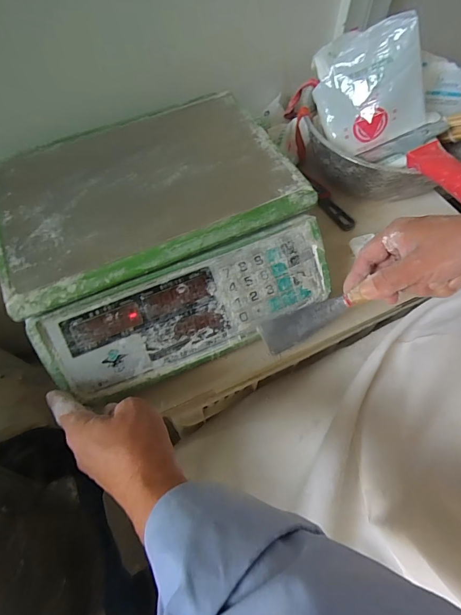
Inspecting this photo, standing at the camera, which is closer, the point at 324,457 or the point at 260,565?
the point at 260,565

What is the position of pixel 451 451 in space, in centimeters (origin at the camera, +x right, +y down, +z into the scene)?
(17.1, 11.1, 27.9)

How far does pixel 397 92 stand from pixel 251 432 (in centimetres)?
44.2

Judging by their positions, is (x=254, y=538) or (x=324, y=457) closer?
(x=254, y=538)

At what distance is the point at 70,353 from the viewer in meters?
0.34

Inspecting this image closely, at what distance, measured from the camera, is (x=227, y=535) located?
0.18 meters

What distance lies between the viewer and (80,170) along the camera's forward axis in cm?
38.9

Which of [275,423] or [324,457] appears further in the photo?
[275,423]

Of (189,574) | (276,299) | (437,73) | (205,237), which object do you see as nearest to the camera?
(189,574)

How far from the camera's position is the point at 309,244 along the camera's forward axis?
0.39 m

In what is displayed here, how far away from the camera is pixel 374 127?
0.44m

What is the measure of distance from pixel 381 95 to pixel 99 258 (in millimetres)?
384

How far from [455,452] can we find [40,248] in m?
0.41

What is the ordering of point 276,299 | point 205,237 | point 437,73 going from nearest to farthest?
point 205,237 < point 276,299 < point 437,73

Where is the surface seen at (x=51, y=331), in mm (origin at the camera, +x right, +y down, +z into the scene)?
(-172, 22, 330)

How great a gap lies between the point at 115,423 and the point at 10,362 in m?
0.48

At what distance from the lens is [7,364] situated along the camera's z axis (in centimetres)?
60.7

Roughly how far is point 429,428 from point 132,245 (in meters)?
0.31

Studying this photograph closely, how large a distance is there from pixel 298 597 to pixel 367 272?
10.62 inches

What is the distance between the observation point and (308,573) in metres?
0.16

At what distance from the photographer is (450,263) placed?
28.6cm

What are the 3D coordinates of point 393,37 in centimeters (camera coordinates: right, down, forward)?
(18.4, -30.5, 39.3)

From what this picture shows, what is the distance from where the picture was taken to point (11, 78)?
434mm
